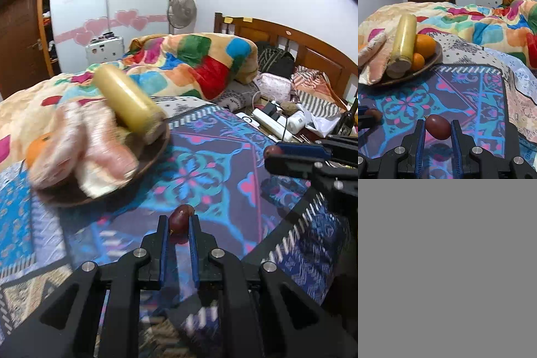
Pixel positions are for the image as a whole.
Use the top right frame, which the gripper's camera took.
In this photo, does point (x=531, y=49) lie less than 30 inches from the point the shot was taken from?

Yes

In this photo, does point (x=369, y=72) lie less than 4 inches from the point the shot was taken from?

No

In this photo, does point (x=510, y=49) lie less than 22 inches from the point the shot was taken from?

Yes

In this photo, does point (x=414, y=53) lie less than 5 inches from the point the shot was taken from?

No

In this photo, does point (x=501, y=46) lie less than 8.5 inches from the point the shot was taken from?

No

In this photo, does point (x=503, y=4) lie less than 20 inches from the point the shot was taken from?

No

